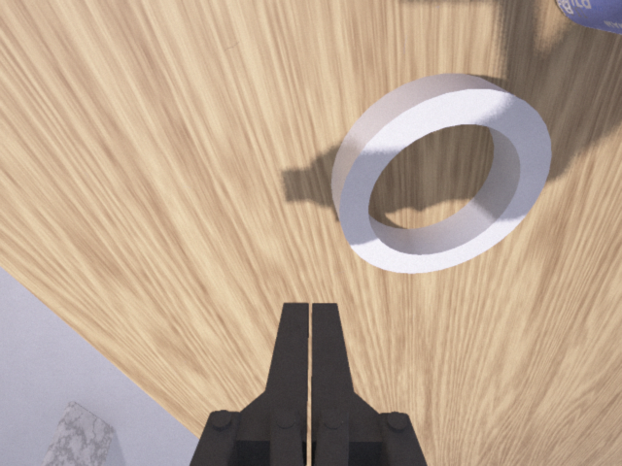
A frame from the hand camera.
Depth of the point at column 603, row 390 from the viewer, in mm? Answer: 415 millimeters
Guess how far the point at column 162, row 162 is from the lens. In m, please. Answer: 0.166 meters
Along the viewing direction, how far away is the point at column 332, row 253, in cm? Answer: 21.8 centimeters
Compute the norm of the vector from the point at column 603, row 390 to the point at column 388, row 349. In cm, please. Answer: 32.2 centimeters
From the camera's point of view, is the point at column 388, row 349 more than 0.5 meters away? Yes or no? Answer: No
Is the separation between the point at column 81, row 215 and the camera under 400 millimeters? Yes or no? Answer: Yes
